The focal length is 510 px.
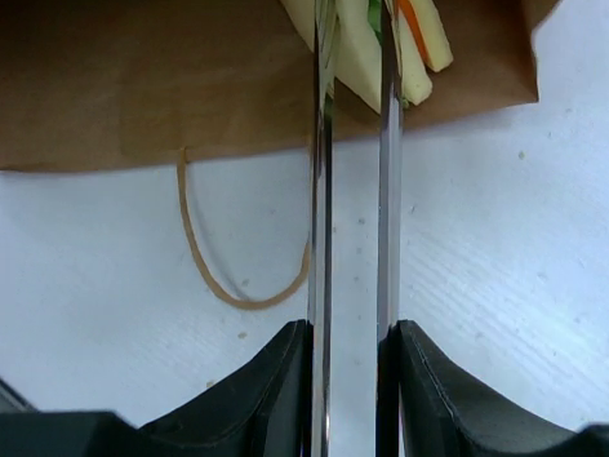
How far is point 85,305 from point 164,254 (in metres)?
0.05

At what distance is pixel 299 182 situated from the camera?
0.29 metres

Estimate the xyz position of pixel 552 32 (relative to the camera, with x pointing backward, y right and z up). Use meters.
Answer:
(-0.287, 0.145, 0.115)

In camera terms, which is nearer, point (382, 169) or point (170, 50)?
point (382, 169)

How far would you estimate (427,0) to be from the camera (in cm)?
23.1

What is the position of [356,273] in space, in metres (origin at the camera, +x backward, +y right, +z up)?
(-0.275, 0.029, -0.024)

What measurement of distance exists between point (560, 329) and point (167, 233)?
22.2 centimetres

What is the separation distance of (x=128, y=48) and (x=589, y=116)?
10.78 inches

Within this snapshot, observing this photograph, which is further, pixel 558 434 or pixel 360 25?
pixel 360 25

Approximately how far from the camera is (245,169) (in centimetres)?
29.7

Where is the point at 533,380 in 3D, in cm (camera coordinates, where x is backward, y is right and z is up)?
(-24.9, 11.9, -7.9)

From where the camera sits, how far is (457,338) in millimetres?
259

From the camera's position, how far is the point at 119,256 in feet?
0.98

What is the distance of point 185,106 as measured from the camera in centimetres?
30.8

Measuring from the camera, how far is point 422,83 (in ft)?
0.82

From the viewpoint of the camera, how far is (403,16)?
22.7 centimetres

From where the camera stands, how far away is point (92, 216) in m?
0.30

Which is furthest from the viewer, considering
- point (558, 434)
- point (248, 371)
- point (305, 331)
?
point (305, 331)

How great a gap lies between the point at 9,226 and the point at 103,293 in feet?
0.24

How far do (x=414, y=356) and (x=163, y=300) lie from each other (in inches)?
8.14

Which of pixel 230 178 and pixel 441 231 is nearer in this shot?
pixel 441 231

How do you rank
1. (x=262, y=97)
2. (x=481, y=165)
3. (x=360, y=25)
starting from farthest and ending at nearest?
(x=262, y=97), (x=481, y=165), (x=360, y=25)

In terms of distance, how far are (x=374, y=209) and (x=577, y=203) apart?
111 mm
